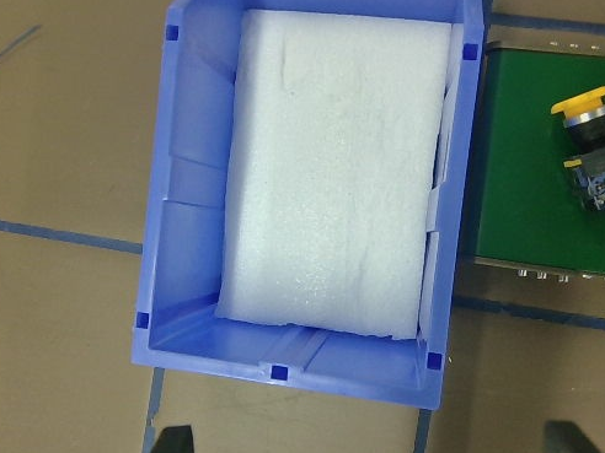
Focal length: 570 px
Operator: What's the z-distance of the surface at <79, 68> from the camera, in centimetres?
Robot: It's roughly 53.7 cm from the lens.
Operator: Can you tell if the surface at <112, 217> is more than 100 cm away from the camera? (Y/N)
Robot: N.
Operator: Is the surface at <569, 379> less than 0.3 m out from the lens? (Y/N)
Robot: N.
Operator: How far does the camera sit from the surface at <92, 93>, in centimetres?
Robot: The surface at <92, 93> sits about 53.4 cm away.
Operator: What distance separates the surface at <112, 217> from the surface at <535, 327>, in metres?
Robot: It comes to 0.385 m.
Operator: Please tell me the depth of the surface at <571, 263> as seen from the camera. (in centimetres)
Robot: Roughly 39.6 cm.
